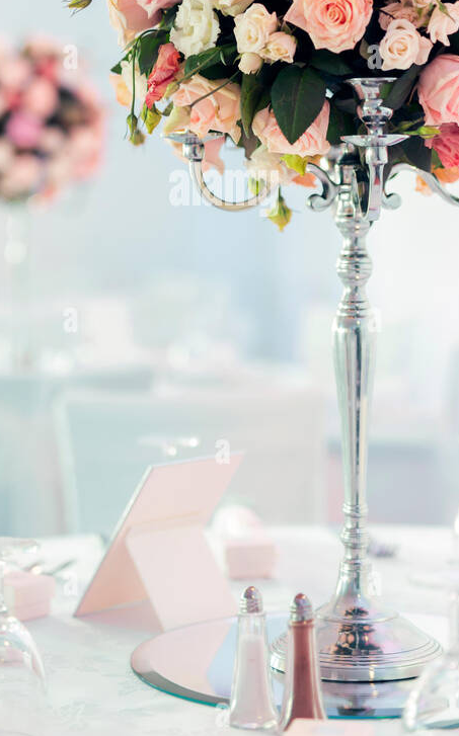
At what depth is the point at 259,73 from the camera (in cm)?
124

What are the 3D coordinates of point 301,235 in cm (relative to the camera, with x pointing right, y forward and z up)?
(47, 804, 87)

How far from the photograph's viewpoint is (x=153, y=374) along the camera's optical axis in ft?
11.1

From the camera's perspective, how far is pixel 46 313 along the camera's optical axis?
7.77 m

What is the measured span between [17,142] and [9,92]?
0.18m

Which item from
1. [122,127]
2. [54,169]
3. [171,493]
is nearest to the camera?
[171,493]

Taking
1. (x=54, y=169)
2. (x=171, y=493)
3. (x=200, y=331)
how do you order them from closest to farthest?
1. (x=171, y=493)
2. (x=54, y=169)
3. (x=200, y=331)

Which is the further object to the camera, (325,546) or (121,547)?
(325,546)

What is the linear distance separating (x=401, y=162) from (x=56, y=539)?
110 centimetres

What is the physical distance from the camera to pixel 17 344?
408 centimetres

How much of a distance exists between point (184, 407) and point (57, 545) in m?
0.59

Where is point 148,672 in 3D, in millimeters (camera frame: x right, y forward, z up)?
(-88, 1381, -330)

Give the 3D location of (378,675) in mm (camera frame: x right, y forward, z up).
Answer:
(156, 1329, -320)

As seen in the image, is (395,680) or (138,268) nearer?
(395,680)

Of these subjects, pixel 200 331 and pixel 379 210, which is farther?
pixel 200 331

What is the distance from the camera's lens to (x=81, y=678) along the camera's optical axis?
1381mm

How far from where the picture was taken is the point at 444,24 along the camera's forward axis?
1151 millimetres

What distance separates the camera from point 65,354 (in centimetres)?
440

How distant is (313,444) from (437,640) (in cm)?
139

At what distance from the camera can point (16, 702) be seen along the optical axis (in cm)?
129

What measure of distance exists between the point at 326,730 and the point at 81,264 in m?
7.95

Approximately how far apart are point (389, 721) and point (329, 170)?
0.57m

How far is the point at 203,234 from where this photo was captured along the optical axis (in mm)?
9047
